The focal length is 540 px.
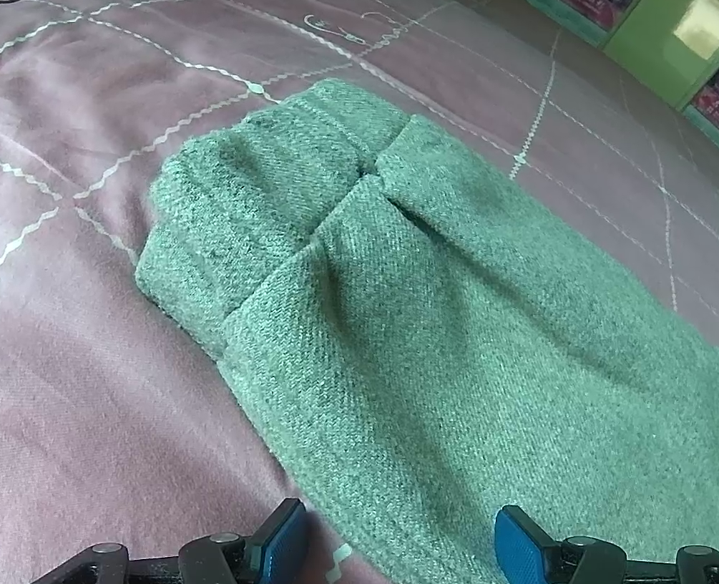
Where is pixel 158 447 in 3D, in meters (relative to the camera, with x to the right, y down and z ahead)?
(-0.054, 0.040, 0.133)

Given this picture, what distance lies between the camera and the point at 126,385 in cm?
14.2

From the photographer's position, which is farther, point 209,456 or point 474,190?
point 474,190

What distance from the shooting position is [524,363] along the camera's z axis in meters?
0.197

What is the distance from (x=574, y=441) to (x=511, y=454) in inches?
1.32

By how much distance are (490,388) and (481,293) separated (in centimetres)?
3.9

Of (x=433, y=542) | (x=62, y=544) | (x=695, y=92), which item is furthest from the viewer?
(x=695, y=92)

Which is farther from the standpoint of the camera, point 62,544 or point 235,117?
point 235,117

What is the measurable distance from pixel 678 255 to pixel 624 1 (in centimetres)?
146.1

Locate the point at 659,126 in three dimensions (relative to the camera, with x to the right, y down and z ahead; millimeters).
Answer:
(454, -279, 725)

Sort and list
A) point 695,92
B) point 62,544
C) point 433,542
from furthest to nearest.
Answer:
point 695,92 → point 433,542 → point 62,544

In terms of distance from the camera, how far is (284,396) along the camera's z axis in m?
0.134

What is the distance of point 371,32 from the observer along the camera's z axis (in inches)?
17.15

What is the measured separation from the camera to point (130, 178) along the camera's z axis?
0.201 m

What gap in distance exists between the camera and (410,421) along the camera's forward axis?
0.505ft

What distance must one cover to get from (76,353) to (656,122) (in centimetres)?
85.0

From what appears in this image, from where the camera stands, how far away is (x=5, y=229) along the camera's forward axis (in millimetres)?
162

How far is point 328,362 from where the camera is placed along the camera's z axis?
0.447ft

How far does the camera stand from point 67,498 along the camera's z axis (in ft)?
0.371

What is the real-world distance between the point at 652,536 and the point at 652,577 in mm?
118

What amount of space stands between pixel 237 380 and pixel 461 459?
0.233 feet

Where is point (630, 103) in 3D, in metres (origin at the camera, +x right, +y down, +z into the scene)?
(0.406, -0.311, 0.729)
